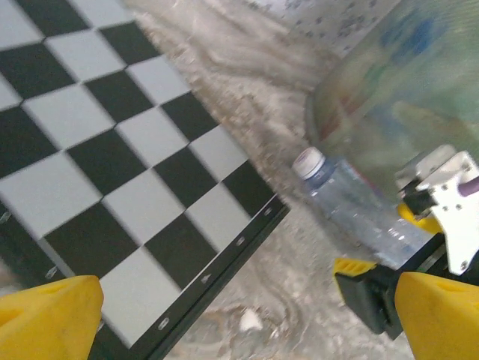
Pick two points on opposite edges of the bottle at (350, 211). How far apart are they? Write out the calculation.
Physical span: about 5.6 cm
Edge pixels: (338, 226), (371, 188)
Span in the image = sqrt((371 - 338)^2 + (226 - 188)^2) = 50 px
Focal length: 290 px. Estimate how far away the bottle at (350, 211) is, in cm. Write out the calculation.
Distance from the camera = focal length * physical span / span in the image = 290 * 5.6 / 50 = 32.5 cm
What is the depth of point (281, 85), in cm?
39.8
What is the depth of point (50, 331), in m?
0.07
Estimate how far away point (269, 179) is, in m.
0.32
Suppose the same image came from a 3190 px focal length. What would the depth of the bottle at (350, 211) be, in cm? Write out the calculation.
Distance from the camera = focal length * physical span / span in the image = 3190 * 5.6 / 50 = 357.3 cm
